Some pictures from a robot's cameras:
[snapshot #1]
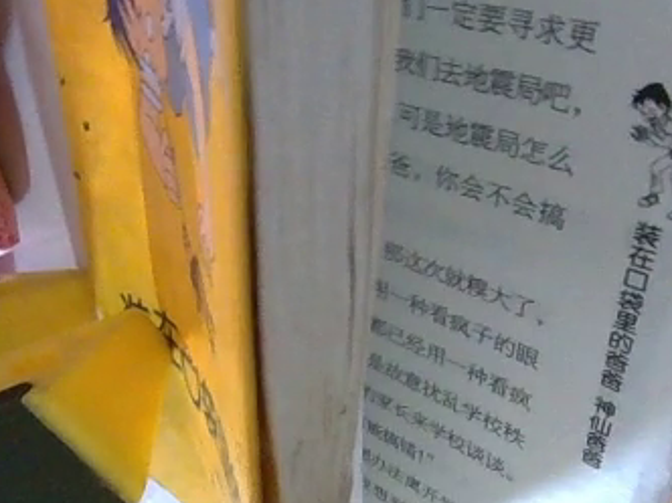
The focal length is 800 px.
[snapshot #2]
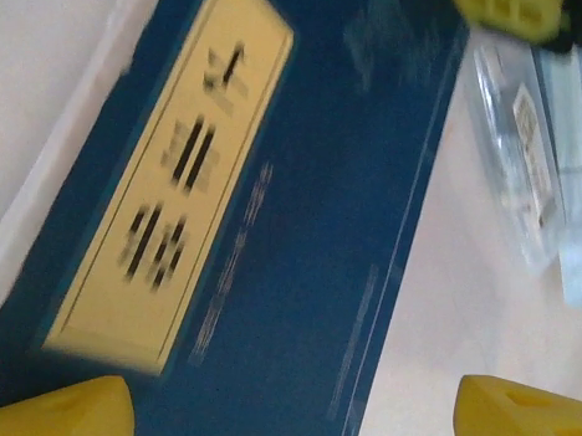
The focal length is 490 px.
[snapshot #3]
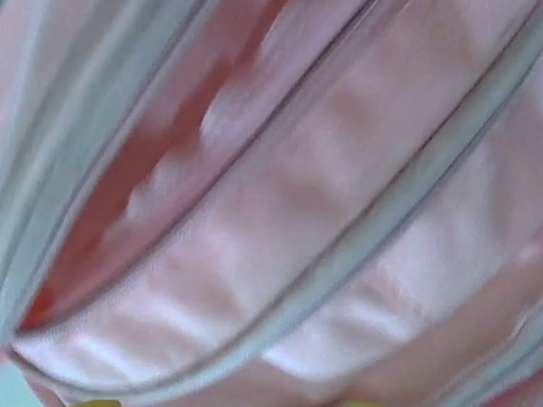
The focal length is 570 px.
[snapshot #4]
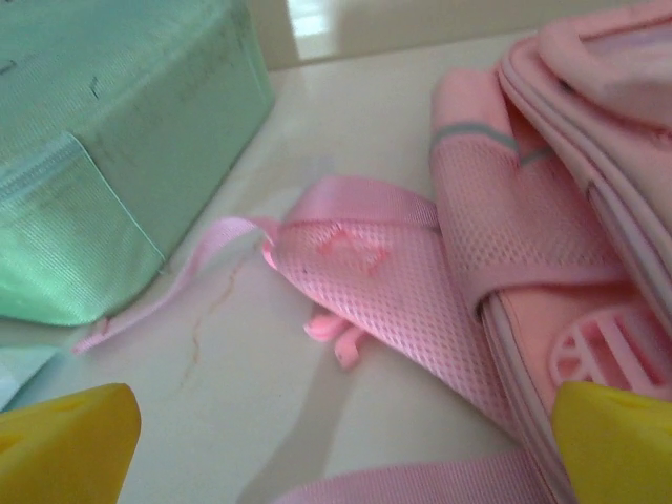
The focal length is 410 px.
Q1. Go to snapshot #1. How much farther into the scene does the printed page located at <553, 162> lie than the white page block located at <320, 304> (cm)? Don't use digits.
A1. Four centimetres

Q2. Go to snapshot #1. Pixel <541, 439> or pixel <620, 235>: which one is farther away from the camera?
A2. Pixel <541, 439>

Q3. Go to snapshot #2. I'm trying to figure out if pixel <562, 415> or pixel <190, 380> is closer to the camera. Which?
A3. Pixel <562, 415>

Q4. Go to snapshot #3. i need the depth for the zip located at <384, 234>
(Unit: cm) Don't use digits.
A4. Fourteen centimetres

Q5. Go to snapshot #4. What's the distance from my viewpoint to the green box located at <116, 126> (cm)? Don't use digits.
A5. Twenty centimetres

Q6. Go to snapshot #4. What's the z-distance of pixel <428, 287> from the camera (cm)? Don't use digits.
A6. Eighteen centimetres

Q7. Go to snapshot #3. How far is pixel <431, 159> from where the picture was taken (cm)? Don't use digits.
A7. Thirteen centimetres

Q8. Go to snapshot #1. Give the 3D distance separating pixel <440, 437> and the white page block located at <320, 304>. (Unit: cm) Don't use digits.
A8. Nine centimetres

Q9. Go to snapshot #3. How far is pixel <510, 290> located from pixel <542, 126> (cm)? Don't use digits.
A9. Four centimetres

